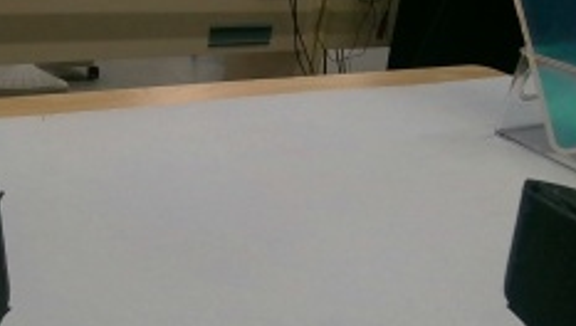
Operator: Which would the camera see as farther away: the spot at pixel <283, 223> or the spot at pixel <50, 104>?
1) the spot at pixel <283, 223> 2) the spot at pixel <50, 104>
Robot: 2
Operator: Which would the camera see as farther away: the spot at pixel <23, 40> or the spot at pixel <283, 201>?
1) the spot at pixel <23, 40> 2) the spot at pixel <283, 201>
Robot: 1
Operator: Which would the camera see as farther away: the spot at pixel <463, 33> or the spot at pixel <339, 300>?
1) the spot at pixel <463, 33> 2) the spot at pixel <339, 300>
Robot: 1
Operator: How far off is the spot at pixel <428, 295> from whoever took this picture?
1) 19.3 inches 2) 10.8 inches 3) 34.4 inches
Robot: 2
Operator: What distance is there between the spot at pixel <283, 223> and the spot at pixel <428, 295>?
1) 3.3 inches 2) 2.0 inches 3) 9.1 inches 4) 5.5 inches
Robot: 1
